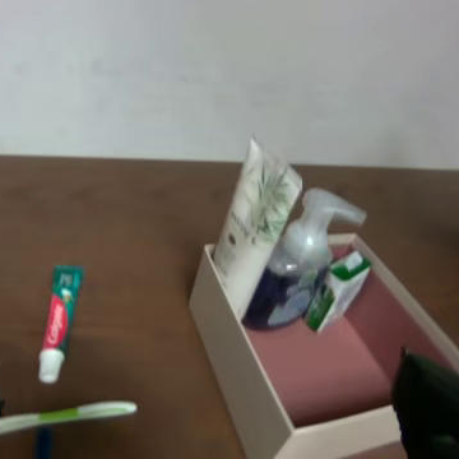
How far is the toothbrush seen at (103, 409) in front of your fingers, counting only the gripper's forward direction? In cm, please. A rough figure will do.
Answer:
18 cm
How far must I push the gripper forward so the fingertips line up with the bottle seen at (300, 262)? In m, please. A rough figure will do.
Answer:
0.27 m
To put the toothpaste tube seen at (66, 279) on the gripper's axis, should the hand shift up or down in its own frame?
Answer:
Down
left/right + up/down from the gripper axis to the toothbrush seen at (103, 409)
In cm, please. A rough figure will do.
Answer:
7 cm to the left / 22 cm down
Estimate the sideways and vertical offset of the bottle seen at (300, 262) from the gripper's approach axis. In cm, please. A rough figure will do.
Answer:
11 cm to the right / 13 cm down
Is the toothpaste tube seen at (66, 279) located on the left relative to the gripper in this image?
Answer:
Yes
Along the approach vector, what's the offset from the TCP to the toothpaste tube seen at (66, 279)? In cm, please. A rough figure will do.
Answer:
31 cm
